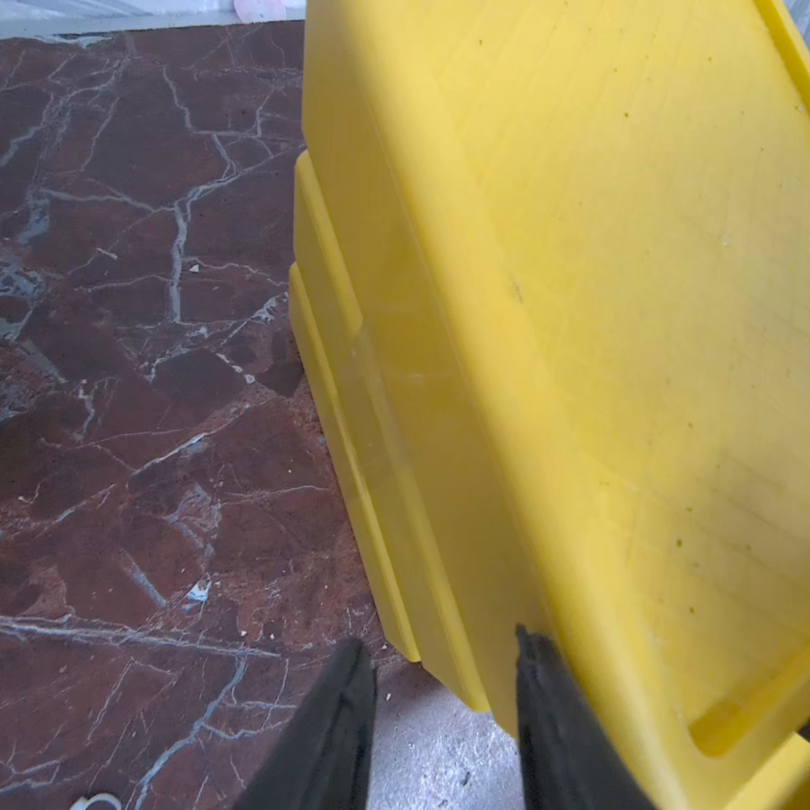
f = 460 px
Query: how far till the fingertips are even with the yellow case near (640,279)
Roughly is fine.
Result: Around 0.06 metres
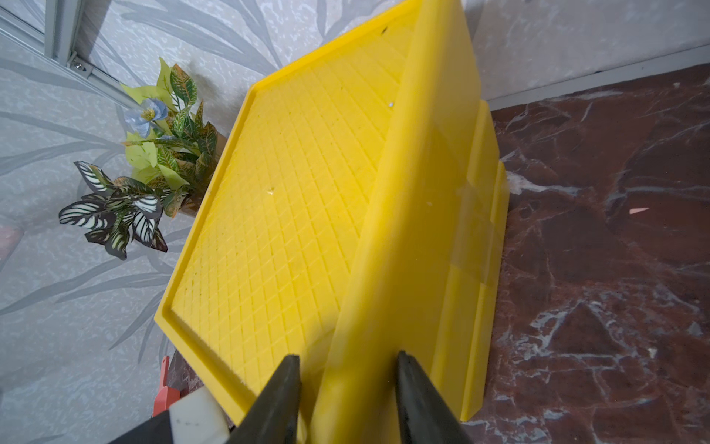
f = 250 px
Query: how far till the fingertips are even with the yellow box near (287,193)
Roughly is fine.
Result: Around 0.08 metres
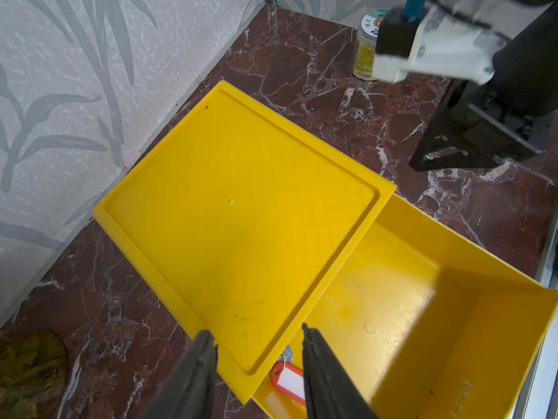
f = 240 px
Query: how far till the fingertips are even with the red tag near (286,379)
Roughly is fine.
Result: Around 0.06 metres
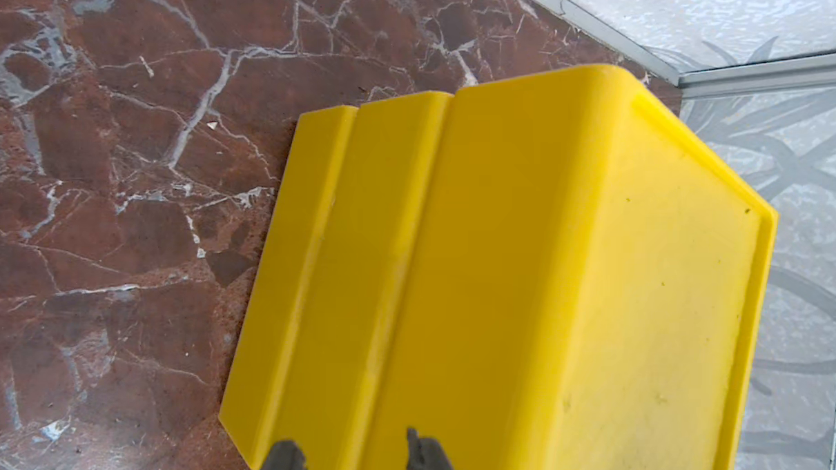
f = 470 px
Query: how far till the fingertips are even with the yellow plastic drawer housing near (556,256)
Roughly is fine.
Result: Around 0.06 metres
